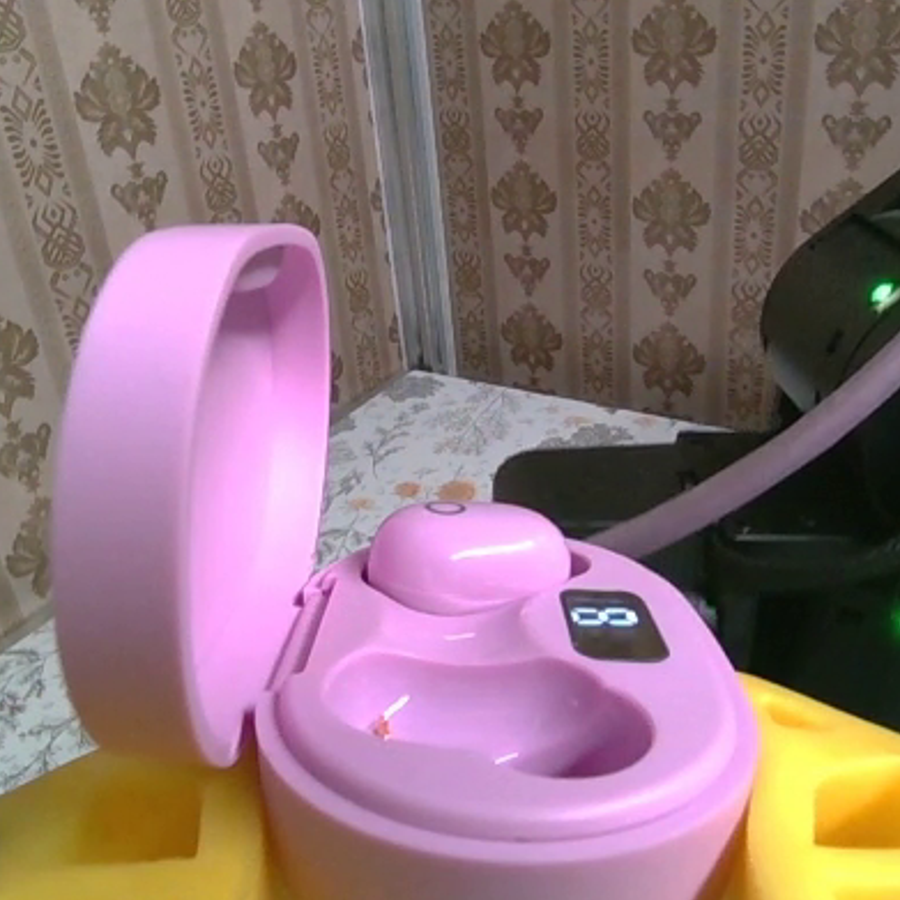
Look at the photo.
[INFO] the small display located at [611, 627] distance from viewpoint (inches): 3.2
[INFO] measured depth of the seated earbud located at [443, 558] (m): 0.087
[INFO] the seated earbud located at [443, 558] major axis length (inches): 0.8
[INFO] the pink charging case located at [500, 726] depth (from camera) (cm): 7.2
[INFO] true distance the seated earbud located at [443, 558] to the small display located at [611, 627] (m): 0.017
